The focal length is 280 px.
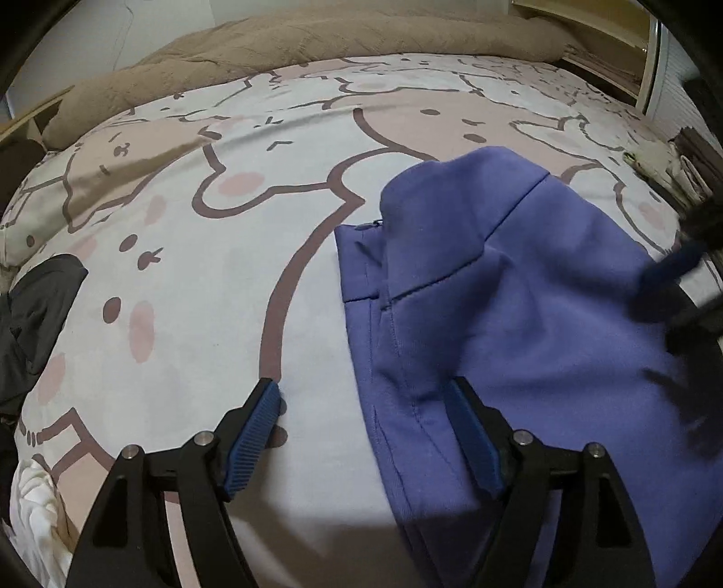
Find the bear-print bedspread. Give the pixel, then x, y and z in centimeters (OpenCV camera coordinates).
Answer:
(253, 281), at (-6.2, -1.8, 15.6)

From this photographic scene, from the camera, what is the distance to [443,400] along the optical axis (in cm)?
10.9

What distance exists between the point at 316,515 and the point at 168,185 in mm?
332

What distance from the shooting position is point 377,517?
0.087 metres

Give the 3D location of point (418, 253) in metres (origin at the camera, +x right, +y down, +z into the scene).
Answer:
(0.025, -0.024, 0.114)

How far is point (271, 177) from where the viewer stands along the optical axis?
21.5 centimetres

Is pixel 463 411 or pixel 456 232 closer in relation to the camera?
pixel 463 411

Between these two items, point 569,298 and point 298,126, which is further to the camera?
point 298,126

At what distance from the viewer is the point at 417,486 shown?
91mm

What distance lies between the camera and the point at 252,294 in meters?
0.150

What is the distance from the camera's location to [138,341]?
0.139 m

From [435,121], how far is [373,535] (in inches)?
14.09

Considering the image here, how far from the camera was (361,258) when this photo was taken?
0.147m

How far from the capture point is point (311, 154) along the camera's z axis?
0.229 meters

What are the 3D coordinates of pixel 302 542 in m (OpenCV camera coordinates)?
(-0.022, 0.094, 0.082)

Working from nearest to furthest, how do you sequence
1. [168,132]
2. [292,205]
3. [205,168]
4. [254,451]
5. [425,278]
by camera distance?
[254,451]
[425,278]
[292,205]
[205,168]
[168,132]

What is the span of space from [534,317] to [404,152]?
0.182 metres

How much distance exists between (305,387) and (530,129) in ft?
1.322
